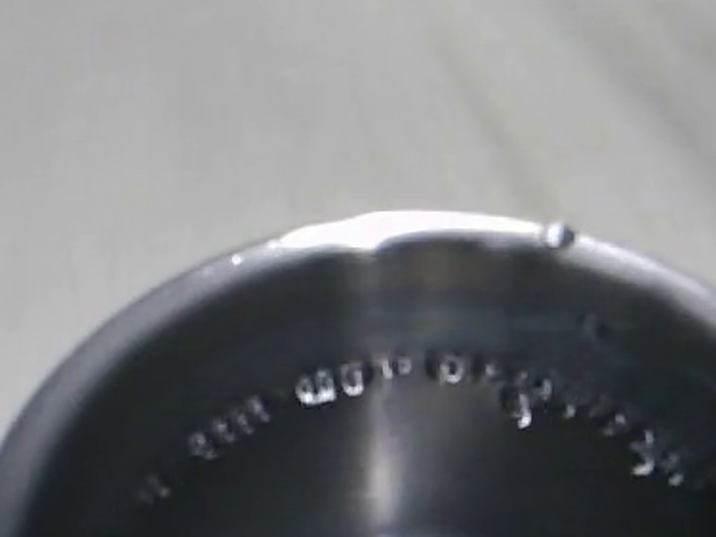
Input: Who's closer to the camera, the point at <258, 37> or the point at <553, 109>?
Output: point at <553, 109>
Input: Who's closer to the camera, the point at <431, 115> or the point at <200, 16>?
Output: point at <431, 115>
Input: Depth to the point at <233, 79>, please. Give it in cm. Leave out the unit.
Output: 37.6
Input: How far off is the point at <507, 12> from whoever took this picture? Give it in cm. Leave out the unit.
Output: 42.4
Input: From where this photo was taken, how far away is the point at <353, 65>? Give it in cm. Leave out the unit.
Output: 38.3
